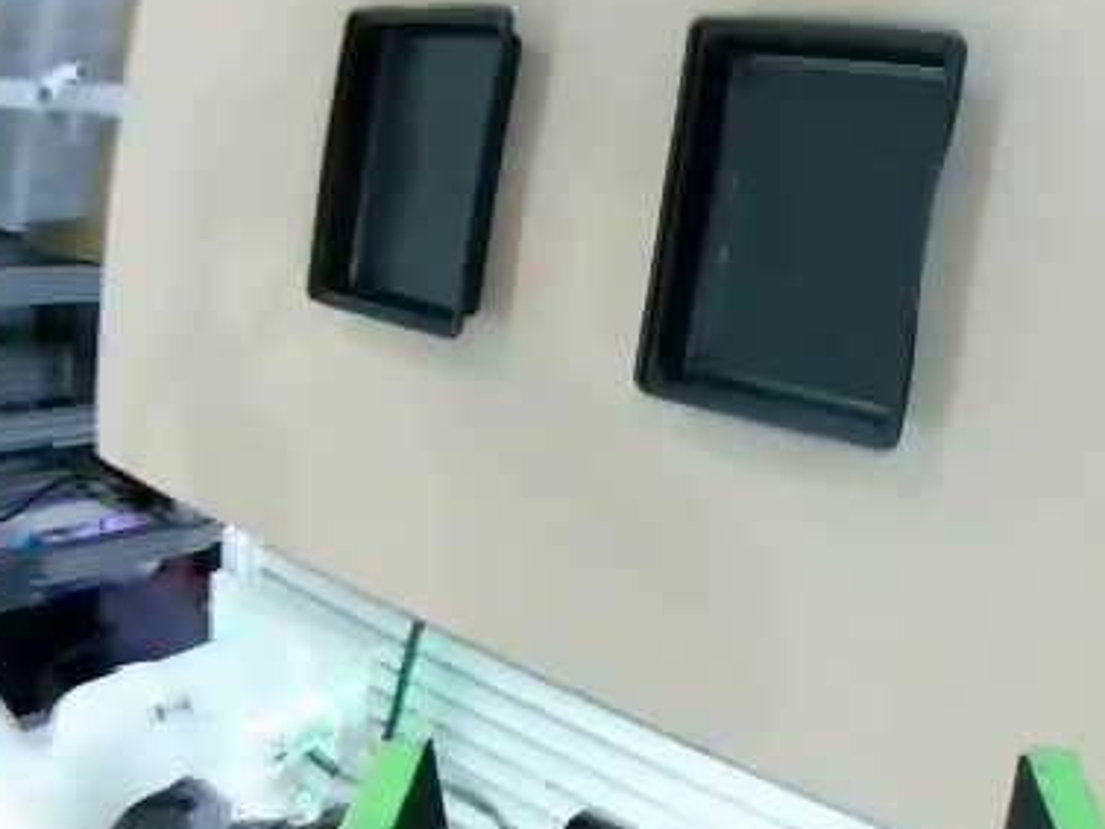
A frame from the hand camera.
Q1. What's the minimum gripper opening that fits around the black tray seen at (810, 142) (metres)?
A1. 0.127 m.

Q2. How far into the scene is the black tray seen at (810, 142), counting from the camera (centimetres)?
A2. 48.5 cm.

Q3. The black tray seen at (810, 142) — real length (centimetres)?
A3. 18.6 cm.

